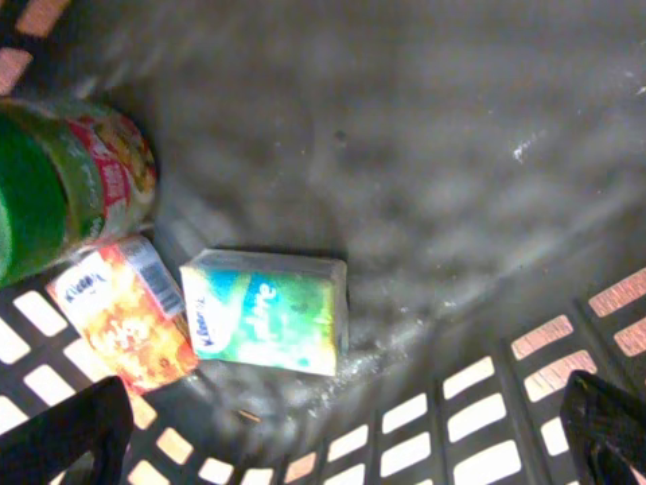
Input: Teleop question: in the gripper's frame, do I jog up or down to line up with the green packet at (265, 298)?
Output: down
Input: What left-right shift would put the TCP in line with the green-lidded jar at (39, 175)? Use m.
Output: 0.108 meters to the left
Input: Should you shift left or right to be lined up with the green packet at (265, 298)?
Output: left
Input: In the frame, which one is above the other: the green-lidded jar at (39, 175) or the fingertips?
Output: the green-lidded jar at (39, 175)
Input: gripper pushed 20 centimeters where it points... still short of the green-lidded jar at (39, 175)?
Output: no
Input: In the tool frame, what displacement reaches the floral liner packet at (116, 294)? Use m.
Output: 0.115 meters to the left, 0.045 meters down, 0.111 meters forward
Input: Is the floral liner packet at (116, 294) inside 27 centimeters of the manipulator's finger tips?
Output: yes
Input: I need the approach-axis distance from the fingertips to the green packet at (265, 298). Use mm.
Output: 94 millimeters
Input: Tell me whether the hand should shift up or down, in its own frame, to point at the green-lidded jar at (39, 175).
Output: up
